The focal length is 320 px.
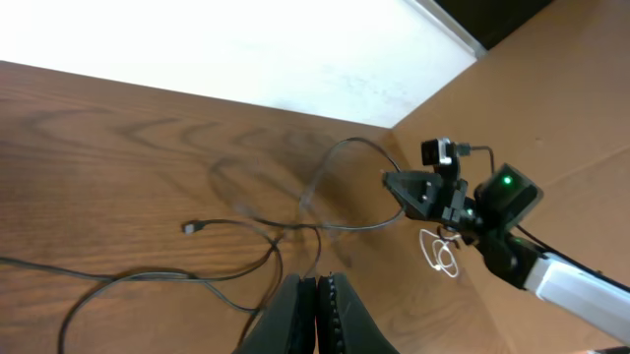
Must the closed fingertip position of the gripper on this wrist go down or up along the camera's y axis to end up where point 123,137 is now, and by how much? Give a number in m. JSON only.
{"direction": "up", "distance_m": 0.095}

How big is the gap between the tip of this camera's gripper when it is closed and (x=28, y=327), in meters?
0.38

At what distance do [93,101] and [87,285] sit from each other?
27.6cm

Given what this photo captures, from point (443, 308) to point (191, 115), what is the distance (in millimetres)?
750

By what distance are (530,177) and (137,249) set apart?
94.6 cm

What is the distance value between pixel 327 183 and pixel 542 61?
0.67 meters

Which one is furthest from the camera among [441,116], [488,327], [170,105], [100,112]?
[441,116]

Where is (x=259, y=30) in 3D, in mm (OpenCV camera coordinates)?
(-100, -253, 551)

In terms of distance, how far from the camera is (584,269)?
403 mm

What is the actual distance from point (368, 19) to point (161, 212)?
1.693 ft

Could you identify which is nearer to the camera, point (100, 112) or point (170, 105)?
point (100, 112)

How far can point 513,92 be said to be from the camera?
0.89m

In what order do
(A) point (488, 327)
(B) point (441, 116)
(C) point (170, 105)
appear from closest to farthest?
(C) point (170, 105) < (A) point (488, 327) < (B) point (441, 116)

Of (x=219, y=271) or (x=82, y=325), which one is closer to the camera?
(x=82, y=325)

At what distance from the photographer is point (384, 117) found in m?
1.07

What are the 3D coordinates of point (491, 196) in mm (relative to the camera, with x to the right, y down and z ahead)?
(254, 27, 463)

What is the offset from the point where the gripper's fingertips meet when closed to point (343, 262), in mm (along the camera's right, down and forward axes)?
(54, 141, 563)

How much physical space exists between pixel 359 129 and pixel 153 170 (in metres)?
0.67

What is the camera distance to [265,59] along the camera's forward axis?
61.6 centimetres

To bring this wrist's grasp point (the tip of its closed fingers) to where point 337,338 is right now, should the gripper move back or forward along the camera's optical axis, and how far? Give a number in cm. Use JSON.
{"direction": "back", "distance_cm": 3.0}

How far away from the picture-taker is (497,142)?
93.0 centimetres

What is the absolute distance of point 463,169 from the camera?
100.0 cm

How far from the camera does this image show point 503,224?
1.474 ft

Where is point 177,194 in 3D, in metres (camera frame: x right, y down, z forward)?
(-0.216, 0.026, 0.494)

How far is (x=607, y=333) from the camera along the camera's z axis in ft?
1.18

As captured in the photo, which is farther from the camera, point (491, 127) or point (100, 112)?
point (491, 127)

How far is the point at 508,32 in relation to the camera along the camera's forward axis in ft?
3.01
